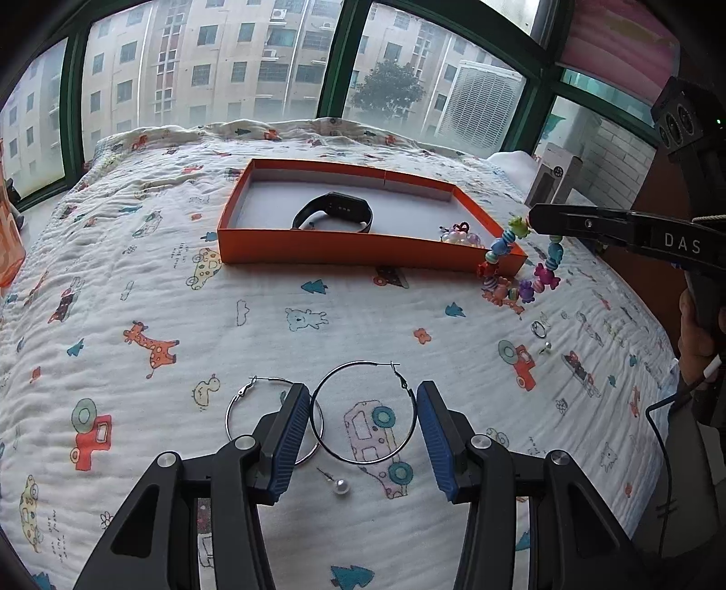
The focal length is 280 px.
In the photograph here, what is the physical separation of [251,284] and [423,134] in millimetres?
690

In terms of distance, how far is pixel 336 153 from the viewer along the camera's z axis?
44.8cm

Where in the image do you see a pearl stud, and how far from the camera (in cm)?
(339, 487), 10.9 cm

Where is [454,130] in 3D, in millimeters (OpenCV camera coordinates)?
(262, -536, 647)

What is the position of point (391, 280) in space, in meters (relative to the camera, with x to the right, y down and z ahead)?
(0.022, -0.029, 0.226)

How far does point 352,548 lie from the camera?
0.297ft

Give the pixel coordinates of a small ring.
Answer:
[539,329]

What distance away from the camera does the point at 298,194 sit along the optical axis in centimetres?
30.4

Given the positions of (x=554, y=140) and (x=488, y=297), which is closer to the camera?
(x=488, y=297)

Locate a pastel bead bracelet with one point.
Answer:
(456,236)

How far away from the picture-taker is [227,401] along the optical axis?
0.128 metres

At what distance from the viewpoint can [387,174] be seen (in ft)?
1.173

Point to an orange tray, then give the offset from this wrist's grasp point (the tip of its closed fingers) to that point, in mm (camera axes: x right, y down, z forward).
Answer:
(336, 250), offset (-21, -86, 83)

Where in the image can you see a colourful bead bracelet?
[522, 272]

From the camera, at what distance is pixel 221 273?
19.1 cm

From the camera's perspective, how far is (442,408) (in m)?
0.100

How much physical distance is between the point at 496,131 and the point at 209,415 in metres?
0.997

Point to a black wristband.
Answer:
[334, 212]

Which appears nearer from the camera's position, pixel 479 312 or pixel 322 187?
pixel 479 312

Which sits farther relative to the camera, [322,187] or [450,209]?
[450,209]

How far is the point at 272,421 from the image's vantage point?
0.298 ft

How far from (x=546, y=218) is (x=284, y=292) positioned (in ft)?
0.587

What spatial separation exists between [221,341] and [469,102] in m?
0.853
